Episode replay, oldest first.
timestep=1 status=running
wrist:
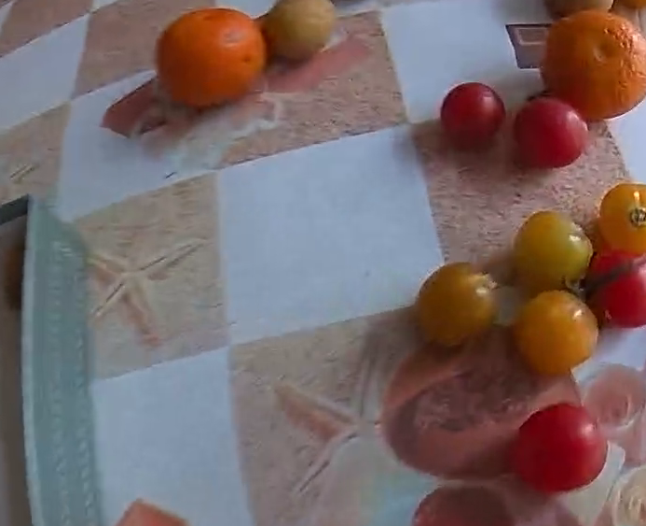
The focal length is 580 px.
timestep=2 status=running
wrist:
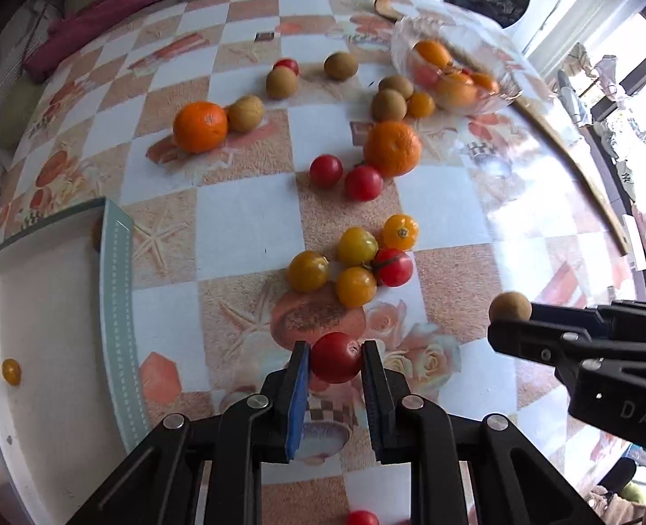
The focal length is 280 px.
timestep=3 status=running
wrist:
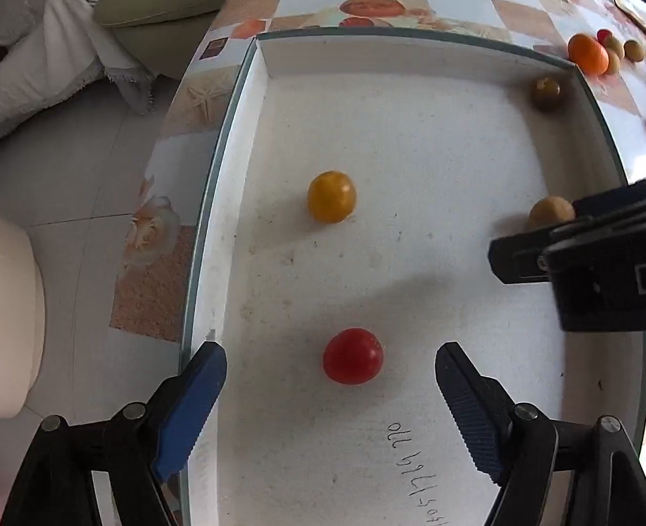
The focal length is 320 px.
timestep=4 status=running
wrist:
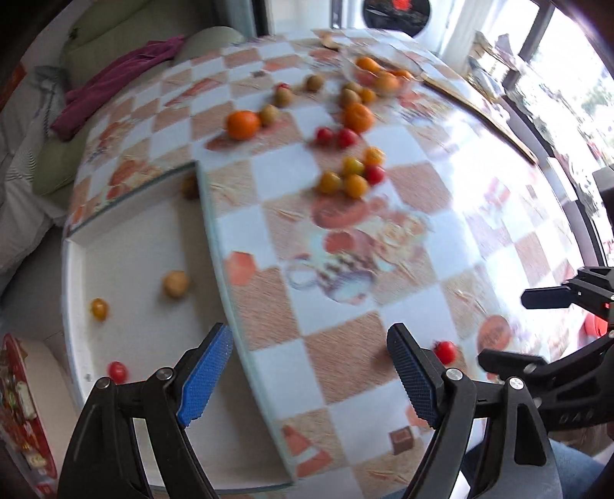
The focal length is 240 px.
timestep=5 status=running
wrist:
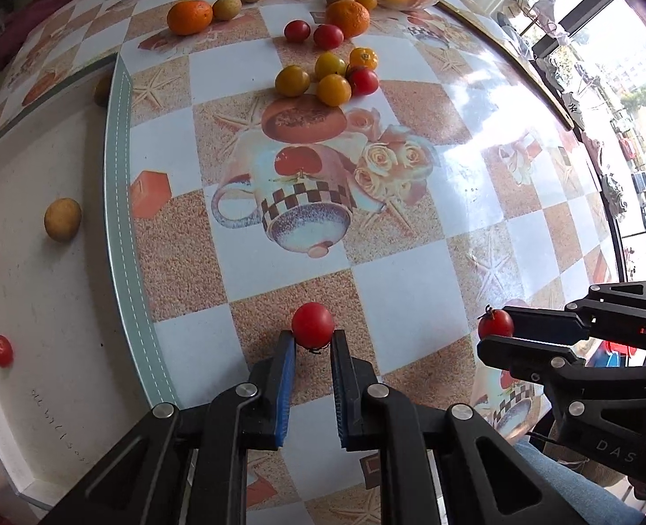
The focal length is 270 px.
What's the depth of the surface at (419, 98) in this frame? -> 17.4 centimetres
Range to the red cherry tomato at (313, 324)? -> 11.4 centimetres
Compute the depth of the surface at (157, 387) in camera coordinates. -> 10.4 centimetres
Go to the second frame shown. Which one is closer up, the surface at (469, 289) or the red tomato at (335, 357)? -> the red tomato at (335, 357)
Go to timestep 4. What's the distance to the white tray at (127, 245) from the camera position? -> 20.4 centimetres
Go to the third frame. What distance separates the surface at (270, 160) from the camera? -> 16.6 centimetres
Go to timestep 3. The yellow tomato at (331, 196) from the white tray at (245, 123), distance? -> 6.7 centimetres
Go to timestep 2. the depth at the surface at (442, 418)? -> 6.5 centimetres
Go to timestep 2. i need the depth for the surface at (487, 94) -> 15.7 centimetres
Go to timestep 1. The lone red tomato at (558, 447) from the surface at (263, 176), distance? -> 12.4 centimetres
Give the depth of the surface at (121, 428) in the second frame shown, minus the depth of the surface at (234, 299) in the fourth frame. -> -9.6 centimetres
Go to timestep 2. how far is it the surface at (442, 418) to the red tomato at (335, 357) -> 5.2 centimetres
